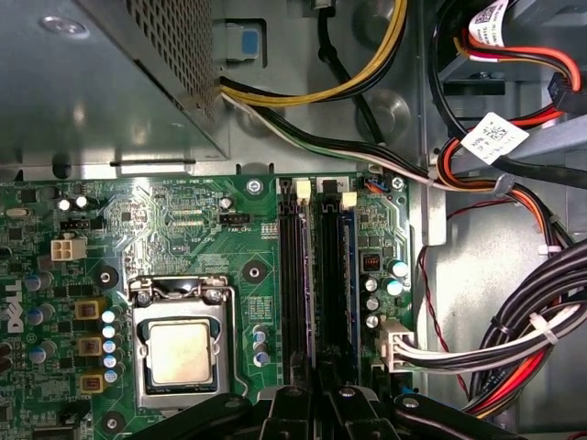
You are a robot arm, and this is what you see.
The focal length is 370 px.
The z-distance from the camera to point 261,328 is 0.183 m.
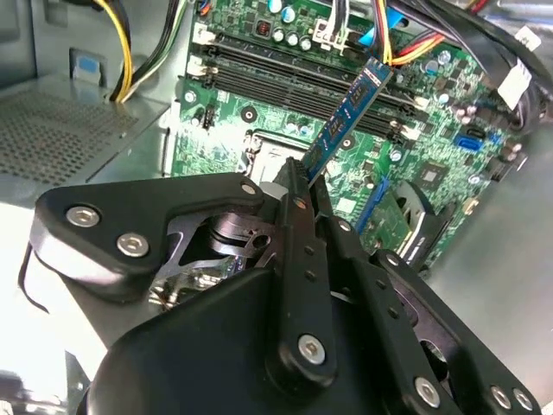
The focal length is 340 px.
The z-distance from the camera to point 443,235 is 0.293 m.
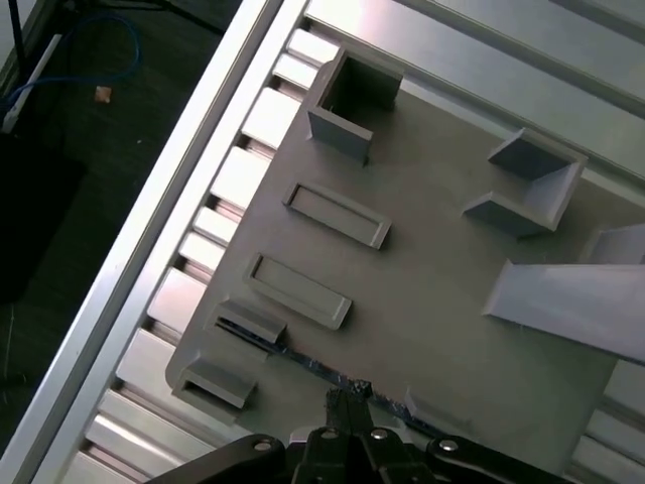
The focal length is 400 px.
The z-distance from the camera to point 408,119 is 0.223 m.
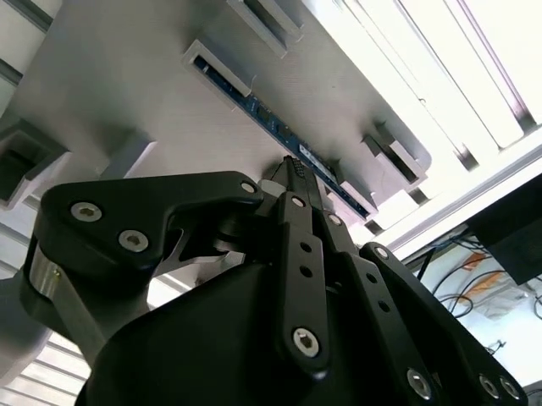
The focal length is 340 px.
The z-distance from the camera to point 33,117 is 0.200 m.
